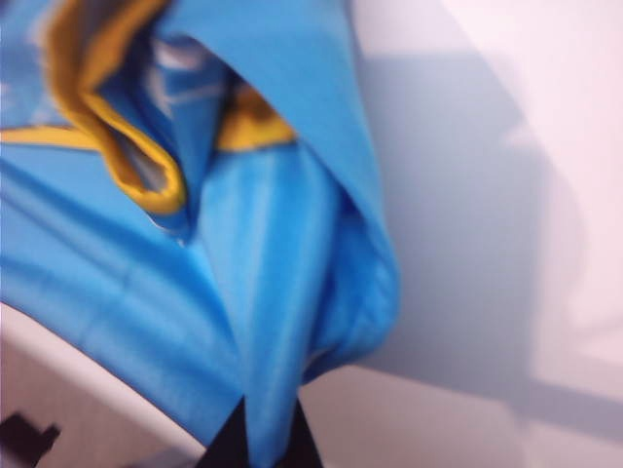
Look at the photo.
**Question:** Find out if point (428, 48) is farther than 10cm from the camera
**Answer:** yep

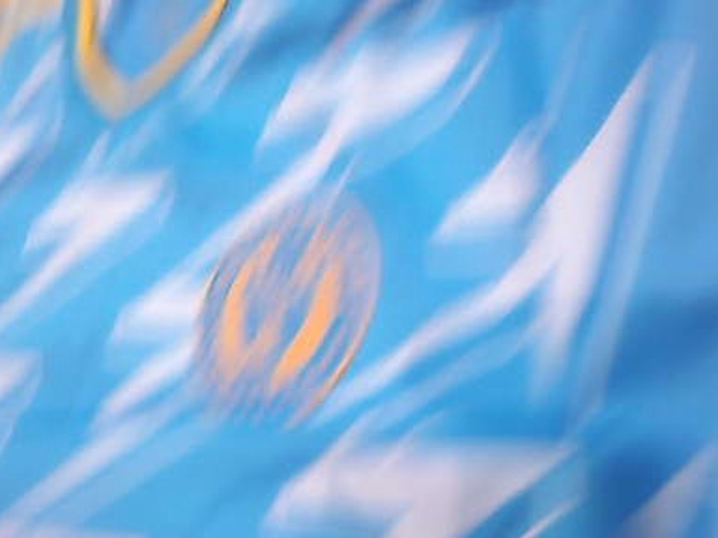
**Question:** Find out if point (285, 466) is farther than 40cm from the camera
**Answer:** nope

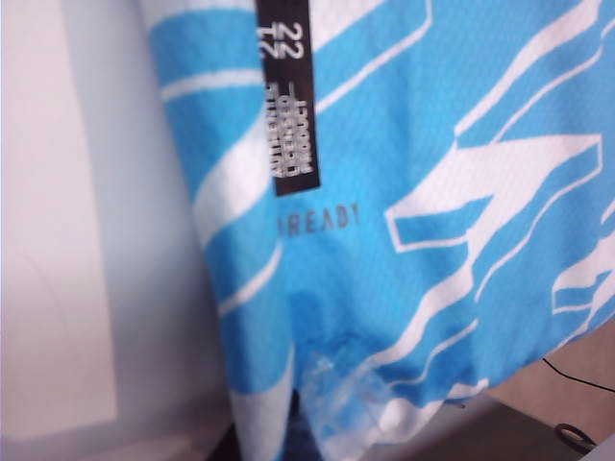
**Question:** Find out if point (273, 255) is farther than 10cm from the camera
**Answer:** nope

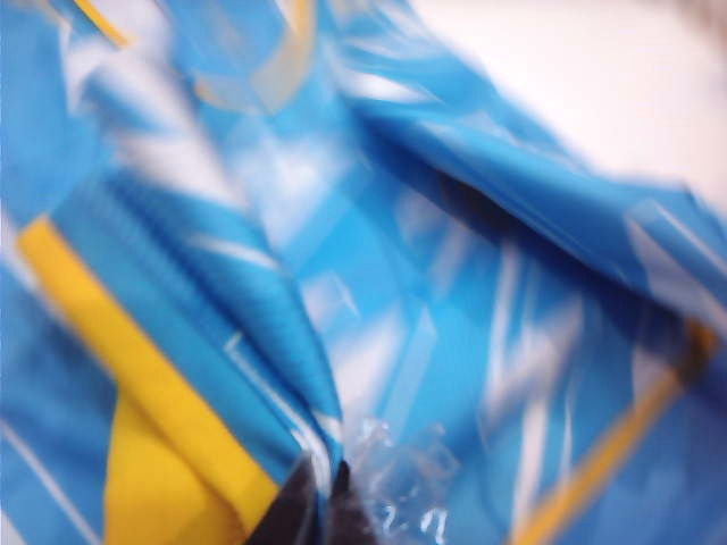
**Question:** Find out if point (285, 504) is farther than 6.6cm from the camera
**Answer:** yep

